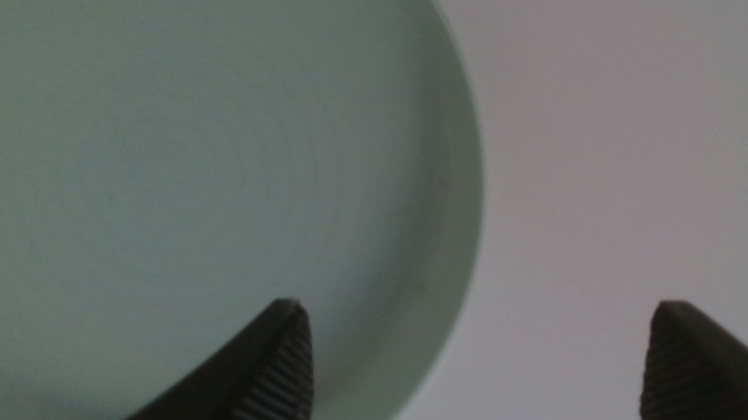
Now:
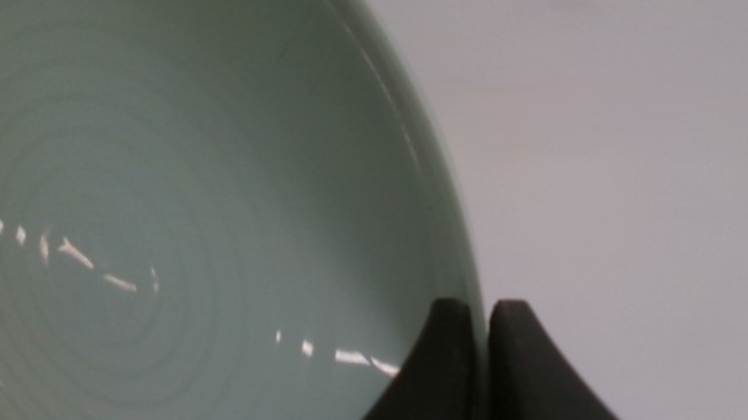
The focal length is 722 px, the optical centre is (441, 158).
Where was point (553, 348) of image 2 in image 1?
on the gripper
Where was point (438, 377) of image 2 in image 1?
on the gripper
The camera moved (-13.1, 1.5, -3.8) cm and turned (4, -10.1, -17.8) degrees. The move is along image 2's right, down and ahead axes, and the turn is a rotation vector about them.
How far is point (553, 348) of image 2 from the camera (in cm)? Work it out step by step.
In image 1: it moves with the camera, so can't triangulate
Estimated depth ≈ 9.8 cm
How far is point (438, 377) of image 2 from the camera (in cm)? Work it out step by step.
In image 1: it moves with the camera, so can't triangulate
Estimated depth ≈ 8.9 cm
